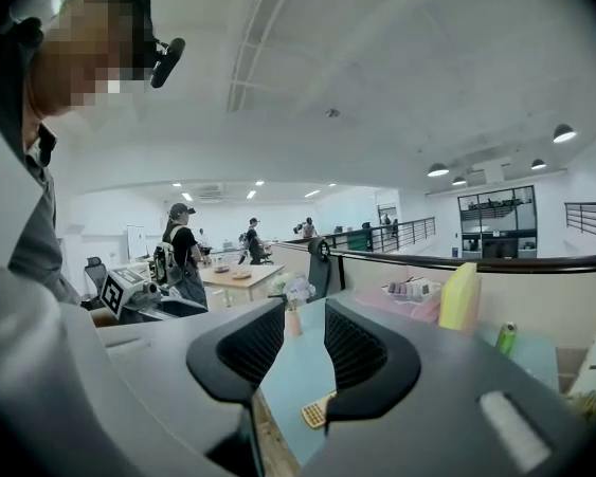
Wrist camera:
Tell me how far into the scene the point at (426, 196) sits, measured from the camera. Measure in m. 5.10 m.
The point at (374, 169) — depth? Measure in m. 3.36 m.
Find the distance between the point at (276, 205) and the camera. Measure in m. 5.19 m.
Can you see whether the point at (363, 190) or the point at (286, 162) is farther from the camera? The point at (363, 190).
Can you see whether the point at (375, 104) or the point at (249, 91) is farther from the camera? The point at (375, 104).
